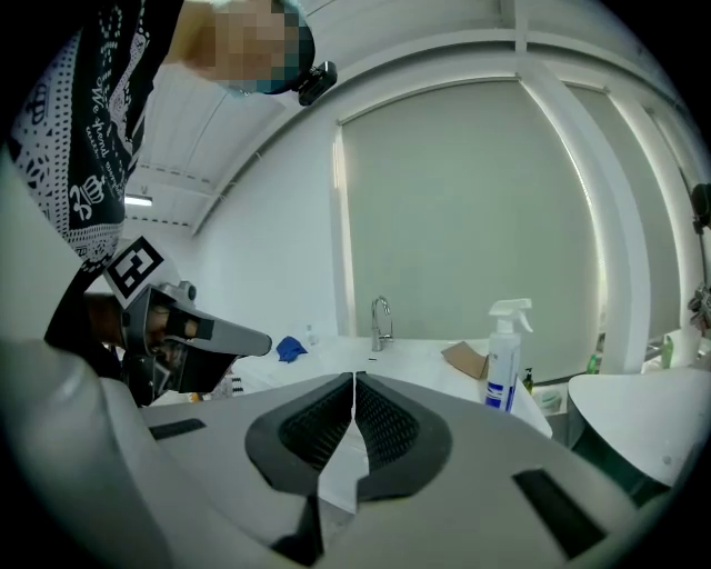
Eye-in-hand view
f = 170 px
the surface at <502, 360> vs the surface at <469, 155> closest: the surface at <502, 360>
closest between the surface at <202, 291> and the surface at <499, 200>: the surface at <499, 200>
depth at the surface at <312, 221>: 106.2 cm
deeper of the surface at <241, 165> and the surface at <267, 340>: the surface at <241, 165>
